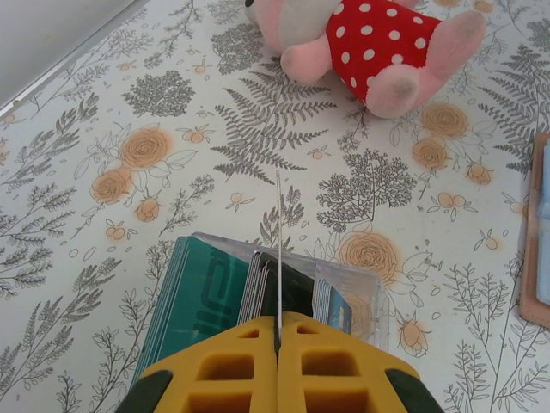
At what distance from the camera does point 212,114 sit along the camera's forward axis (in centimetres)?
29.2

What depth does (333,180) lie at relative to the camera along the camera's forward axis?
0.26 metres

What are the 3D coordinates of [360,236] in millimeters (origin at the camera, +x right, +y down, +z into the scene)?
(63, 21, 239)

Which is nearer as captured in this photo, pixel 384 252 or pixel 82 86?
pixel 384 252

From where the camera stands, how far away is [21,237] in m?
0.24

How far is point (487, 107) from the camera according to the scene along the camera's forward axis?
0.29 meters

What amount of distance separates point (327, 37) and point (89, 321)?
0.880 ft

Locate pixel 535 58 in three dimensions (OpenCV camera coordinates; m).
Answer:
(0.254, -0.142, 0.322)

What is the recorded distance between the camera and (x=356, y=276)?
0.22 m

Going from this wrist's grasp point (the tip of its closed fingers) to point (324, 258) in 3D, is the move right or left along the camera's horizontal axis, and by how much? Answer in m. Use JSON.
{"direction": "right", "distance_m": 0.034}

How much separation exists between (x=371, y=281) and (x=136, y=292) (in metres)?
0.16

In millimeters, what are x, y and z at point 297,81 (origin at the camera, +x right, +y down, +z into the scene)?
(22, -104, 280)

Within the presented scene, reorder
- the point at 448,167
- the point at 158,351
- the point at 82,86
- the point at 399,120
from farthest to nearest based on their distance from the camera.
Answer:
the point at 82,86, the point at 399,120, the point at 448,167, the point at 158,351

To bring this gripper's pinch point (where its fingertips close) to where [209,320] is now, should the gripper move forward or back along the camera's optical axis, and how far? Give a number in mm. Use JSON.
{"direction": "forward", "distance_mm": 65}

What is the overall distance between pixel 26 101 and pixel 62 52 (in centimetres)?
9.8

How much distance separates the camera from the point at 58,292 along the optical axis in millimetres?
223

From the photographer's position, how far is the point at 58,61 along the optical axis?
0.34 meters

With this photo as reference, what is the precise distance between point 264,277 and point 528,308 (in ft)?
0.57

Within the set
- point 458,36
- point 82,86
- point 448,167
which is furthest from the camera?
point 82,86

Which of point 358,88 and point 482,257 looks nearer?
point 482,257

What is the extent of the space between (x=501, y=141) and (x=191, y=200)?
0.26 m

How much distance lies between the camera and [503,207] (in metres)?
0.25

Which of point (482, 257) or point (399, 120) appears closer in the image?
point (482, 257)

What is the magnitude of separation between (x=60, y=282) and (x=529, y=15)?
1.633 feet

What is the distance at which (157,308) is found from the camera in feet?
0.49

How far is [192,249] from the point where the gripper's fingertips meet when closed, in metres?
0.08

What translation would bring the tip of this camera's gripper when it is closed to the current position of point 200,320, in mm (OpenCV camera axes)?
(-35, 18, 62)
